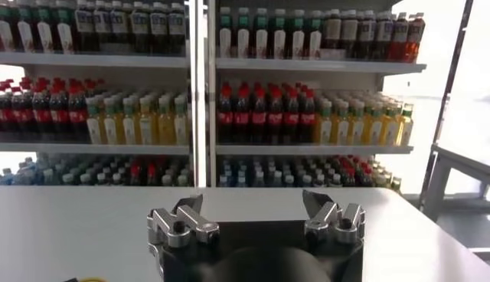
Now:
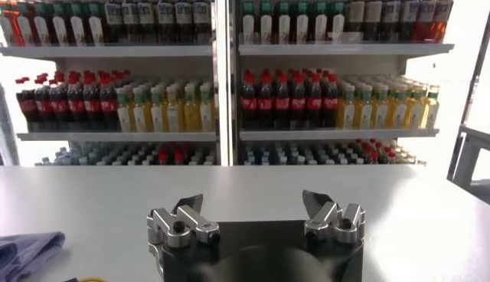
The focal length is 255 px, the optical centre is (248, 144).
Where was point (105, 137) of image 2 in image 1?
[72, 149]
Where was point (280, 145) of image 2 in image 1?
[257, 159]
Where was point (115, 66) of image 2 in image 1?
[86, 74]
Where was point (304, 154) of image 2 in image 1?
[281, 169]
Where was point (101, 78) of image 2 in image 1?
[71, 87]
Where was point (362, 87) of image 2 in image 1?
[339, 103]
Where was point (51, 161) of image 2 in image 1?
[14, 172]
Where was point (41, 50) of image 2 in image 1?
[5, 55]
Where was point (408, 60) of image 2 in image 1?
[385, 78]
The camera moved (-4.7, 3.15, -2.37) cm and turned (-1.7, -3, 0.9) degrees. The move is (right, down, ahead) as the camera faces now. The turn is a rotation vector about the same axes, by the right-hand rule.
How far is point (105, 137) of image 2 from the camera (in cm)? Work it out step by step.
Match in image 1: (72, 149)
Lens distortion: small
Without the rotation = (72, 149) rotated by (1.7, 3, -0.9) degrees = (91, 144)
Disparity in x = 91 - 105 = -14 px
Pixels from centre = 91 - 248 = -157 px
Depth = (focal length · move right - pixels from centre · move ahead) / disparity = (255 · (-4.7) - (-157) · (-2.37)) / (-14) = (-1198.5 - 372.09) / (-14) = -1570.59 / (-14) = 112.2 cm
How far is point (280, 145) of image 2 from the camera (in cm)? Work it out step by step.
Match in image 1: (257, 159)
Lens distortion: small
Without the rotation = (257, 159) rotated by (1.7, 3, -0.9) degrees = (271, 151)
Disparity in x = 271 - 280 = -9 px, too small to triangulate
Depth ≈ 132.7 cm
